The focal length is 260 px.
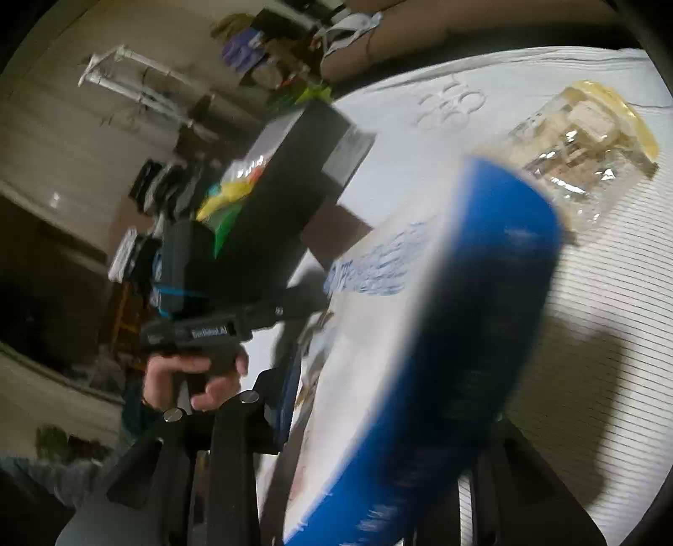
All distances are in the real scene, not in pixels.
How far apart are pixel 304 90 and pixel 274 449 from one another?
1.544 m

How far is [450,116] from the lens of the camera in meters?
0.259

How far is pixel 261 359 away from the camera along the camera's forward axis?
374 mm

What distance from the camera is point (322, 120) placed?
30.7cm

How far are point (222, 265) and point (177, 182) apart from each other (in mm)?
993

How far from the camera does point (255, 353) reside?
0.393 meters

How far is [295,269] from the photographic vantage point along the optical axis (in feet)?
1.277

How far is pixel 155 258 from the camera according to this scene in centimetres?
95.2

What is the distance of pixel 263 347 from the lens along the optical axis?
0.380m

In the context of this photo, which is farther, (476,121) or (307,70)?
(307,70)

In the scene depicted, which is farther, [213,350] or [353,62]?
[353,62]

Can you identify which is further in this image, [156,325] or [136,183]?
[136,183]

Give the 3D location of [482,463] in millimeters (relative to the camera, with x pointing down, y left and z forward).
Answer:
(51, -42, 49)

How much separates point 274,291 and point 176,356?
8.26 inches

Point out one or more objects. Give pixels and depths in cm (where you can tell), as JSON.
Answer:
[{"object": "black container", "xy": [294, 176], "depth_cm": 32.6}, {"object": "glove box", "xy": [420, 336]}]

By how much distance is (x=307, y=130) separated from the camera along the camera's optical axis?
0.999ft

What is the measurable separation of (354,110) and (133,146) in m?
1.551

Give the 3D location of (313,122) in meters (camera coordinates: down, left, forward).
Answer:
(-0.211, 0.023, 0.303)
